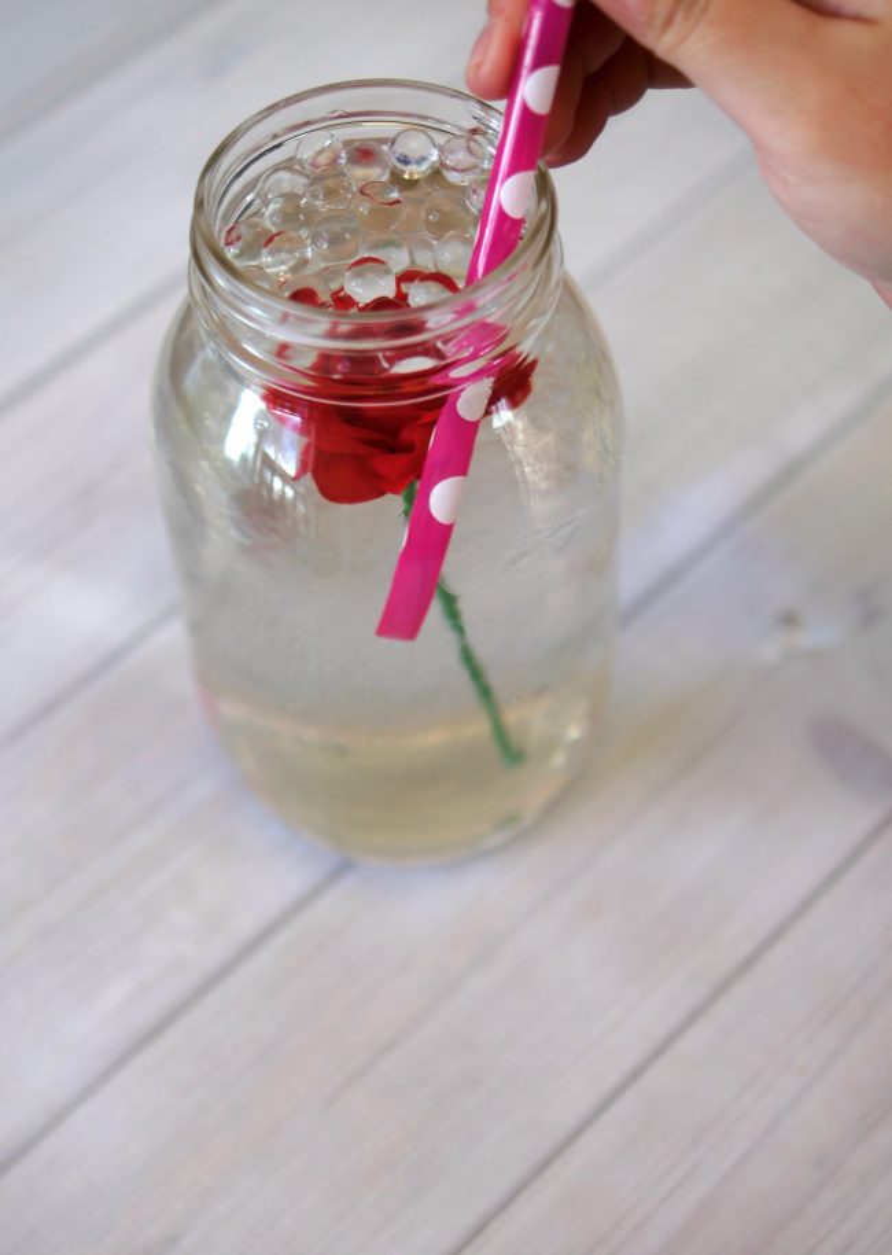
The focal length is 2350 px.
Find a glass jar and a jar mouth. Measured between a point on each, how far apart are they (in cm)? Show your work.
Glass jar: pixel (341, 548), depth ≈ 46.9 cm
Jar mouth: pixel (336, 117), depth ≈ 47.3 cm
Difference in the image plane ≈ 8.7 cm
Depth difference = 47.3 - 46.9 = 0.4 cm
Distance = √(difference in the image plane² + depth difference²) = √(8.7² + 0.4²) = 8.7 cm
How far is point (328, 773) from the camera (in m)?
0.52
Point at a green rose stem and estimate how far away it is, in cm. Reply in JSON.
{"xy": [471, 657], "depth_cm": 49.1}
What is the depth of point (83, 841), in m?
0.54
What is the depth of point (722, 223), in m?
0.63
